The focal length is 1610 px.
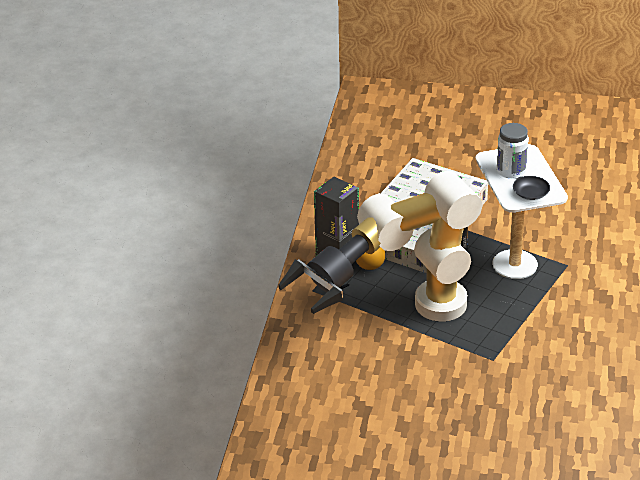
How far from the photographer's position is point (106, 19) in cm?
571.0

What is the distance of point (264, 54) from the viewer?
5.501 metres

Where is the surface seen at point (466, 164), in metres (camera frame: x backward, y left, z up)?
(-3.924, -0.357, 0.184)

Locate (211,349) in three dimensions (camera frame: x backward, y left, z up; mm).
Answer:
(-4325, 292, -294)

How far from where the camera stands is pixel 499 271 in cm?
358.6

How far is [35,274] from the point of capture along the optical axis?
459.3cm

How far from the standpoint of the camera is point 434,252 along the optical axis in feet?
11.099

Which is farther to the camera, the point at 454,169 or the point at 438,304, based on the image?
the point at 454,169

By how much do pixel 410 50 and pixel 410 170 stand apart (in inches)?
18.98

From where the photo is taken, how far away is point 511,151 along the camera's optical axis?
340.3 cm

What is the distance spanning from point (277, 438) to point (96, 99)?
7.743 ft

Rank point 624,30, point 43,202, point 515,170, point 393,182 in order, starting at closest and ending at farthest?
1. point 515,170
2. point 393,182
3. point 624,30
4. point 43,202

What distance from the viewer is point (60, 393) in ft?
13.793

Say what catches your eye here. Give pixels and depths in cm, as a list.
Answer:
- box [335,213]: 351.3 cm

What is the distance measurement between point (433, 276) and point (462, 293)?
99 millimetres

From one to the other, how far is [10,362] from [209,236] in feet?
2.404

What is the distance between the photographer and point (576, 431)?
320.1cm

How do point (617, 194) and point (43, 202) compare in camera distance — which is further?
point (43, 202)
